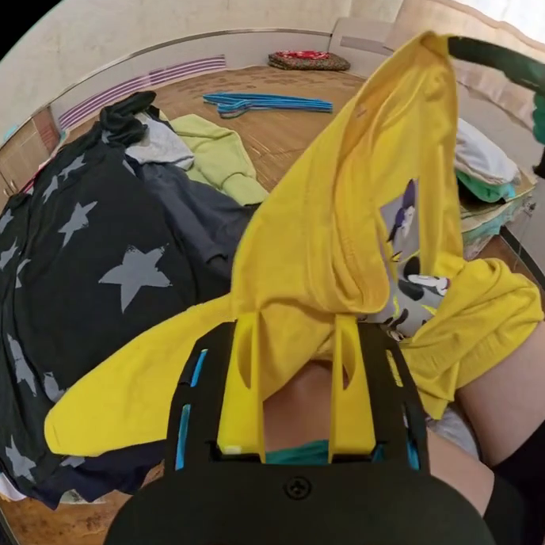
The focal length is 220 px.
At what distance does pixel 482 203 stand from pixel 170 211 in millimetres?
686

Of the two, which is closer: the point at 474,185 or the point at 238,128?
the point at 474,185

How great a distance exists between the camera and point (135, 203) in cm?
28.3

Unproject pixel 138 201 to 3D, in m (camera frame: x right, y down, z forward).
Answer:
(-0.190, -0.105, 0.285)

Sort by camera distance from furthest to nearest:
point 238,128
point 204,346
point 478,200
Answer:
point 238,128
point 478,200
point 204,346

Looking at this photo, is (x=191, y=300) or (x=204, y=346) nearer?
(x=204, y=346)

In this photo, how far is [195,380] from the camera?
77 mm

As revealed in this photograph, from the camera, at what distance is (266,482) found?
0.039 m

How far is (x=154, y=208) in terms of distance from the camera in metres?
0.283

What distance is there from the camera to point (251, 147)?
0.466 meters

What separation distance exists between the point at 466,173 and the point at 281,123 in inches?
19.21

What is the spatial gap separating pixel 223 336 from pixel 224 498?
0.069 meters

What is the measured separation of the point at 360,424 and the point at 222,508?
0.049 metres

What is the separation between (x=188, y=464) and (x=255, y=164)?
1.491 feet

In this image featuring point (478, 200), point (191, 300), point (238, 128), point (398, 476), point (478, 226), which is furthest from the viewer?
point (238, 128)

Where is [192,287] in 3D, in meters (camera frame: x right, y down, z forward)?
(-0.080, 0.013, 0.215)

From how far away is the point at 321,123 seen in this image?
1.948 ft

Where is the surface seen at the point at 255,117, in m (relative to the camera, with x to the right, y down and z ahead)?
(-0.068, -0.484, 0.623)

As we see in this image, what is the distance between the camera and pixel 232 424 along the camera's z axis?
0.061 m

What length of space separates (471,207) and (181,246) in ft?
1.916

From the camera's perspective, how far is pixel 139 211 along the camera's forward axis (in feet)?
0.896

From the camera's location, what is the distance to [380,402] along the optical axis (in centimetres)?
6.2

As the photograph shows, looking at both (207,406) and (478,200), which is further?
(478,200)
